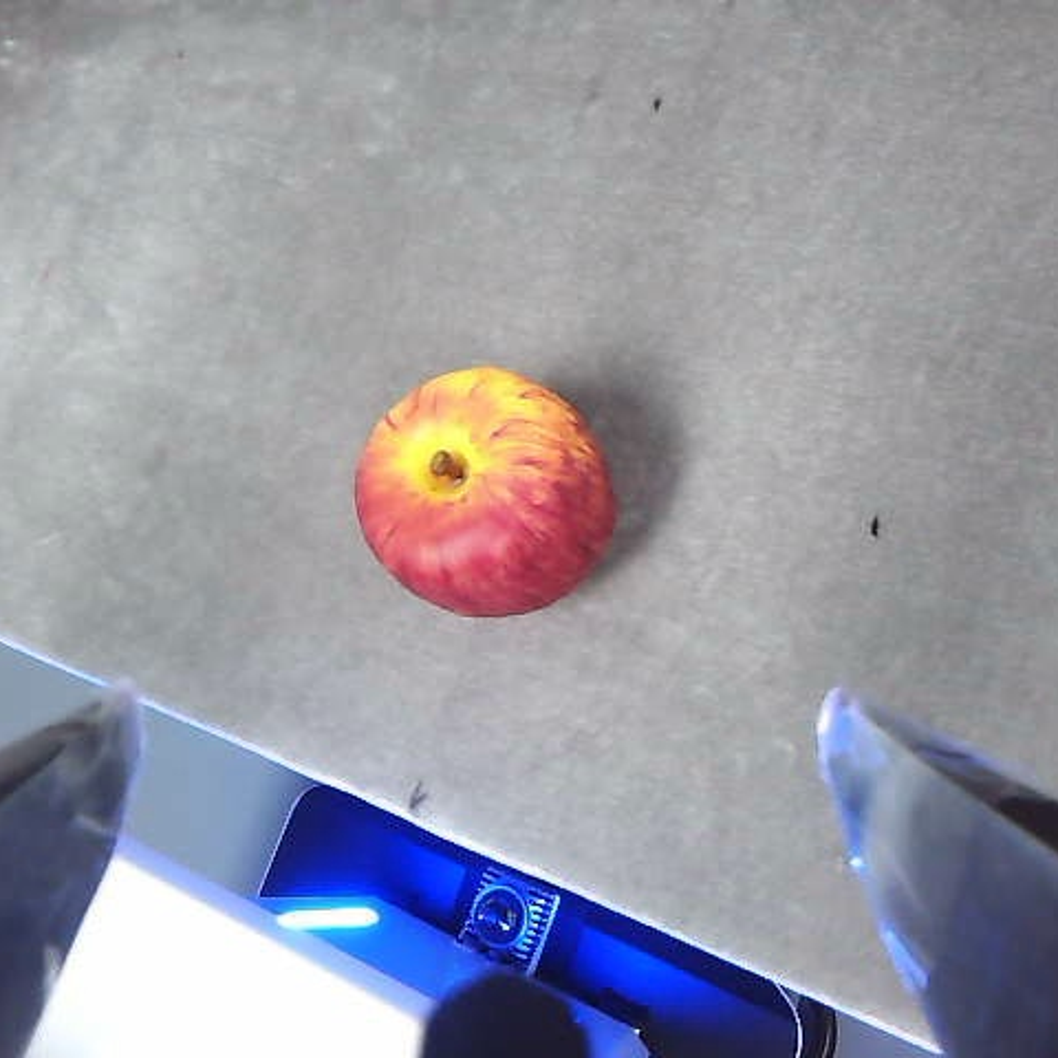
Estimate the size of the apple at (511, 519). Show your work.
Real size ≈ 7.2 cm
Edge pixels: (397, 405), (576, 584)
Apparent size = √((576 − 397)² + (584 − 405)²) = 253 px
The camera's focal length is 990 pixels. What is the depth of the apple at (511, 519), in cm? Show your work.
Depth = focal length × real size / apparent size = 990 × 7.2 / 253 = 28.2 cm
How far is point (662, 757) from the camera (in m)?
0.295
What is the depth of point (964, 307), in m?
0.295
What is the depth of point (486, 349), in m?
0.346
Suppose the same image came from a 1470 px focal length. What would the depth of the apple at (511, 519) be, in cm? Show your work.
Depth = focal length × real size / apparent size = 1470 × 7.2 / 253 = 41.8 cm
